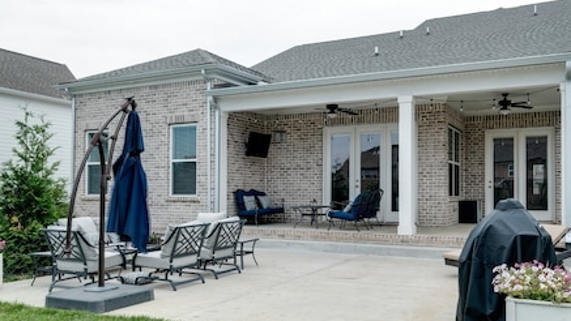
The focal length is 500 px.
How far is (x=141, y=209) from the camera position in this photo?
6516mm

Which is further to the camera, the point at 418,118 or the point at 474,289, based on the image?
the point at 418,118

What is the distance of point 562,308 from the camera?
10.3 ft

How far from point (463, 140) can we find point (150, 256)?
28.7 ft

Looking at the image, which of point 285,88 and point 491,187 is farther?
point 491,187

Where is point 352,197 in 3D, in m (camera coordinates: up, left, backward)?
(-0.91, -1.63, -11.99)

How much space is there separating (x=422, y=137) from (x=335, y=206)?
2673 mm

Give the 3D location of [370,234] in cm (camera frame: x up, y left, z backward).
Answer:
(-145, -167, -958)

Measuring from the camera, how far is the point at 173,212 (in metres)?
11.6

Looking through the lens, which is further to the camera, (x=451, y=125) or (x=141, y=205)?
(x=451, y=125)

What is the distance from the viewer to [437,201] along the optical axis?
1094 cm

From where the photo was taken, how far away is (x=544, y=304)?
3.20 m

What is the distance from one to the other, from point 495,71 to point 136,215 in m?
6.22

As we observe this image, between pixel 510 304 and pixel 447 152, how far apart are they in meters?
8.07

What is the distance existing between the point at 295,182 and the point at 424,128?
3415 millimetres

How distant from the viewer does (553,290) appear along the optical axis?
3.23m

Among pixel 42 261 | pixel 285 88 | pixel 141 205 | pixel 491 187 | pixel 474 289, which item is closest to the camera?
pixel 474 289

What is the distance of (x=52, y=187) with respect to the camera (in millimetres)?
8615

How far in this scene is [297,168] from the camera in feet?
40.9

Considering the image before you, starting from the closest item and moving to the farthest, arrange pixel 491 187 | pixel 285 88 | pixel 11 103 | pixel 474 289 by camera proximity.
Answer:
pixel 474 289, pixel 285 88, pixel 491 187, pixel 11 103

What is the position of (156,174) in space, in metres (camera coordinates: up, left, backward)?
(-0.33, 3.04, -11.87)

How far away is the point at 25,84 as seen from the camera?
18694 millimetres

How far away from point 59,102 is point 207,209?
11338 mm
